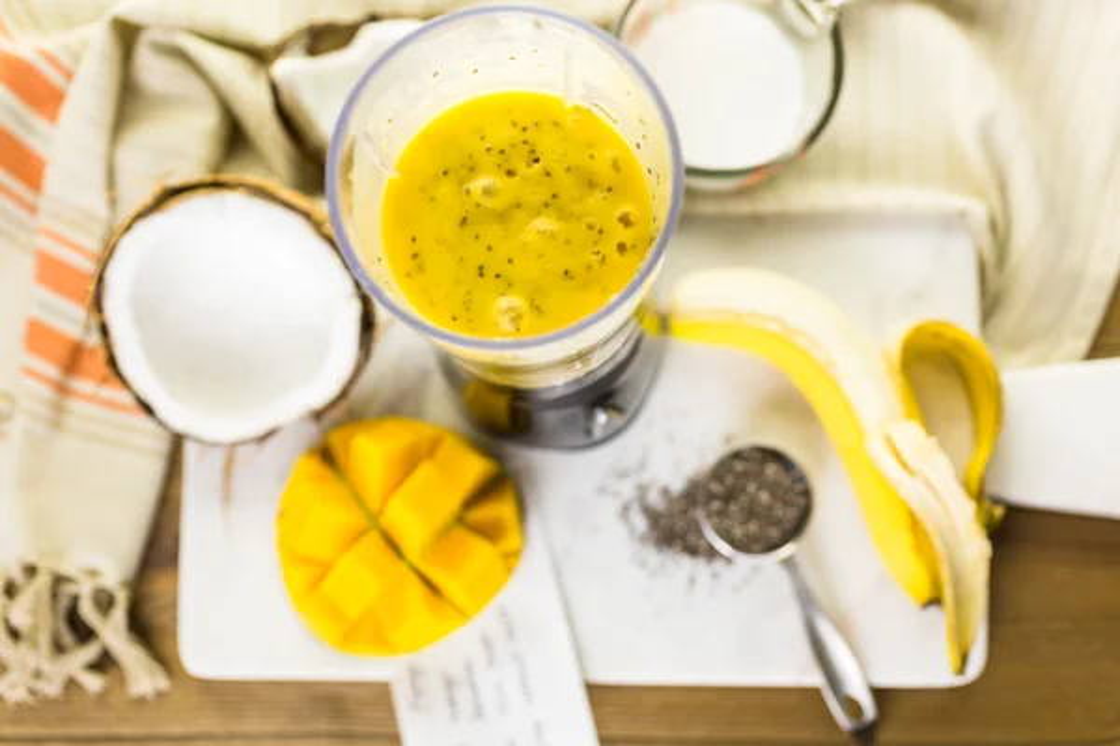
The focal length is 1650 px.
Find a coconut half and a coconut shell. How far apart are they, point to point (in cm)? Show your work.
Coconut half: at (232, 308), depth ≈ 63.5 cm
Coconut shell: at (217, 185), depth ≈ 59.9 cm
Offset in the image plane ≈ 4.3 cm
Depth offset = 63.5 - 59.9 = 3.6 cm
Distance = √(offset in the image plane² + depth offset²) = √(4.3² + 3.6²) = 5.6 cm
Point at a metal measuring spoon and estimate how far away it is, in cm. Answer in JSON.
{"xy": [775, 541], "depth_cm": 62.9}
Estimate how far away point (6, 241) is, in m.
0.671
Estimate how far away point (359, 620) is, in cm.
61.4
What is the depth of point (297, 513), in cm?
61.4
